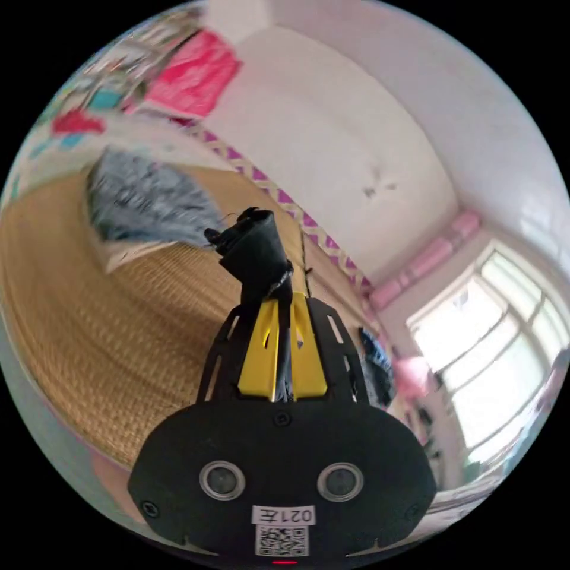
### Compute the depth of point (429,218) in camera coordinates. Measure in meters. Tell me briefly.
It's 1.90 m away.

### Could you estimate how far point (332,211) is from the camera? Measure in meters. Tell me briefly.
2.13 m, roughly.

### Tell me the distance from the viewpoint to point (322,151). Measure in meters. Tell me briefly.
Depth: 1.68 m.

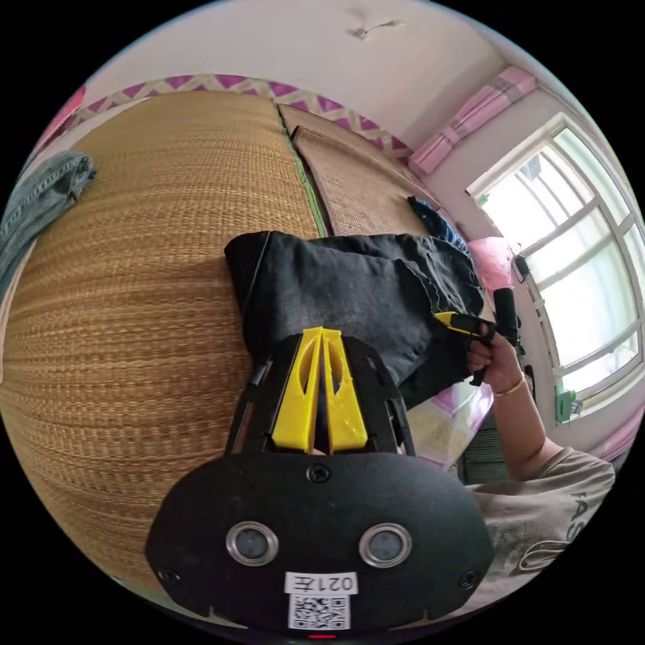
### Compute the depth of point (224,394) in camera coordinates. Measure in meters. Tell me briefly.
It's 0.16 m away.

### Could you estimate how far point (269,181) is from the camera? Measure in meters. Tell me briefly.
0.29 m, roughly.

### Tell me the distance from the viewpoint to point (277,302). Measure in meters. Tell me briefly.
Depth: 0.19 m.

